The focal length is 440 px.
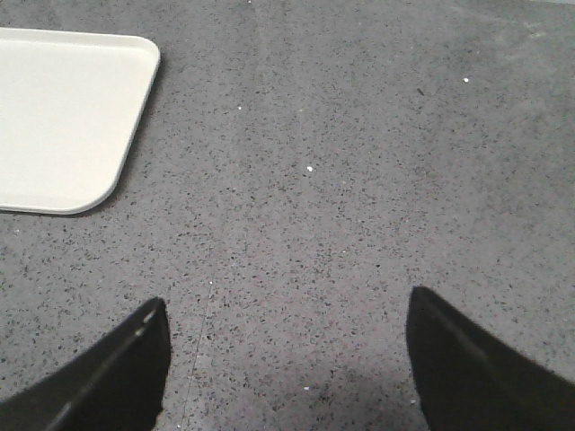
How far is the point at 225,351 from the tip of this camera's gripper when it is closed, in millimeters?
189

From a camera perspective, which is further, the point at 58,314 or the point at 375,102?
the point at 375,102

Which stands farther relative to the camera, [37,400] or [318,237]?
[318,237]

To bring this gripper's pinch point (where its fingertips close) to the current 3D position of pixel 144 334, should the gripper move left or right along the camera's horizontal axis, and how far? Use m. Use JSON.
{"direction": "left", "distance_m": 0.033}

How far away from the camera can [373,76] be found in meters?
0.46

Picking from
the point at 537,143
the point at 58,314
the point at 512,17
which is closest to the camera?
the point at 58,314

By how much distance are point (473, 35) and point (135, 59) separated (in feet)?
1.22

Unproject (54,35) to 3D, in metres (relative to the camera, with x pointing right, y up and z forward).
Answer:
(-0.240, 0.177, 0.466)

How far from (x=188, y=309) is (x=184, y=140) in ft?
0.53

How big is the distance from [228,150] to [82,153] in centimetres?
12.5

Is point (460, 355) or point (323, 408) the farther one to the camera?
point (323, 408)

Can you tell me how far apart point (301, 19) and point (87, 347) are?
16.04 inches

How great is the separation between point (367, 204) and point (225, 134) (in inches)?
5.65

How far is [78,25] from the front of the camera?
0.49 meters

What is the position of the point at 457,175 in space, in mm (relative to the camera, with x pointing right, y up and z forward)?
(149, 25, 382)

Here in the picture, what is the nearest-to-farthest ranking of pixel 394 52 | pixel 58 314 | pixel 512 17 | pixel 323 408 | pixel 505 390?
pixel 505 390 < pixel 323 408 < pixel 58 314 < pixel 394 52 < pixel 512 17

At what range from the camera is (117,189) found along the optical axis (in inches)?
14.29

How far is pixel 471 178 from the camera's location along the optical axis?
15.02 inches

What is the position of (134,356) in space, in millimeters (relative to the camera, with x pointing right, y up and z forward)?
(-30, -30, 89)

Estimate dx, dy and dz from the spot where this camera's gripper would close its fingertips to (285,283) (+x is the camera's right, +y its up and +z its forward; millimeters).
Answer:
(-3, -24, 202)

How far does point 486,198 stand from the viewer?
36.9cm

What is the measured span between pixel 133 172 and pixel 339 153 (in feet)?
0.58

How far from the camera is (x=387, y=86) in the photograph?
449 mm

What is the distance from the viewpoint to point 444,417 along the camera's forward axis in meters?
0.09

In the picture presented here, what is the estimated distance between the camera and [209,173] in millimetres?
375

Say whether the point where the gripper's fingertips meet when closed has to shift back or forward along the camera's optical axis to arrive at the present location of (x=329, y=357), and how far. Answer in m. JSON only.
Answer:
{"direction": "forward", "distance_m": 0.173}

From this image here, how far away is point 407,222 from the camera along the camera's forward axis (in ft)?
1.16
